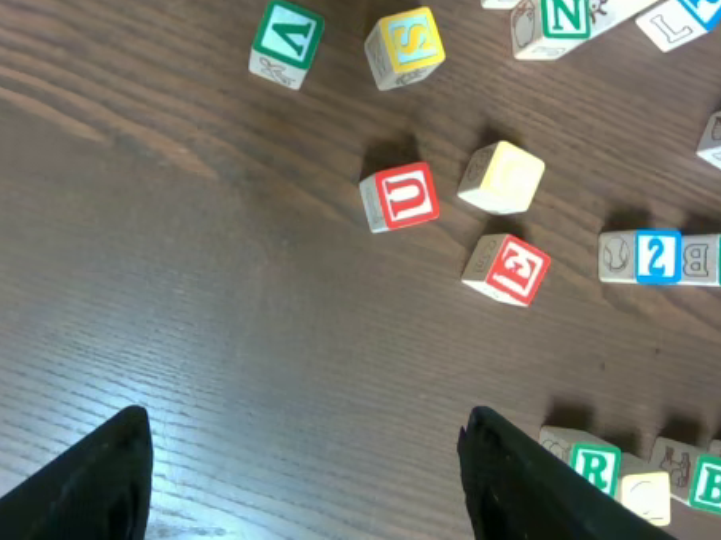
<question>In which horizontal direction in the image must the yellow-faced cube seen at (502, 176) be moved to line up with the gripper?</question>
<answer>left</answer>
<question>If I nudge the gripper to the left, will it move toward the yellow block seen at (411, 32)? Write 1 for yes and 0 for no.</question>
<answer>0</answer>
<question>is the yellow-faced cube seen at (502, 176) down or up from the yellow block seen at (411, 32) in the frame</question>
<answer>down</answer>
